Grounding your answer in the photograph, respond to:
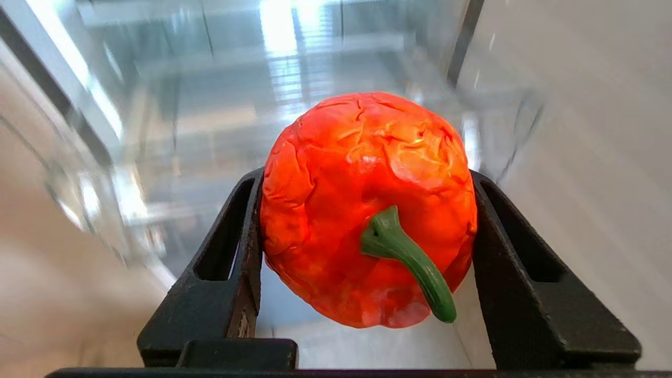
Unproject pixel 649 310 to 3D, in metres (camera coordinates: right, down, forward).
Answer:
(0.270, 0.105, 0.290)

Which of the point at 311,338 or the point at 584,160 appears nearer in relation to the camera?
the point at 584,160

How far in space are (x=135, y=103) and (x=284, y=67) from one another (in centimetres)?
23.5

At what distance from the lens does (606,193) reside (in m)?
0.303

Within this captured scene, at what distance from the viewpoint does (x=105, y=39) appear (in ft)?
1.409

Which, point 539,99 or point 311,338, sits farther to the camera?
point 311,338

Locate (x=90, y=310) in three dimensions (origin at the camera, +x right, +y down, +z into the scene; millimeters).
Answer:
(-662, 327, 903)

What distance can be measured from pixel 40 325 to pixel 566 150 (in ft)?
4.071

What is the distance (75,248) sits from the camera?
695 millimetres

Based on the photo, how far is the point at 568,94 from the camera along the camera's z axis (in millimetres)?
317

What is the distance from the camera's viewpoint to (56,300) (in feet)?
2.702

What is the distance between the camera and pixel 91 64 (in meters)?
0.435

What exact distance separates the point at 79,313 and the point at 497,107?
1099 millimetres

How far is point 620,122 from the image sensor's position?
27.3 cm

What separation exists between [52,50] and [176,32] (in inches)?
5.59

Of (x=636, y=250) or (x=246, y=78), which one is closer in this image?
(x=636, y=250)

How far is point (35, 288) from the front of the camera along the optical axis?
771mm

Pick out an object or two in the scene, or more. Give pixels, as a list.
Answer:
- tomato (368, 209)
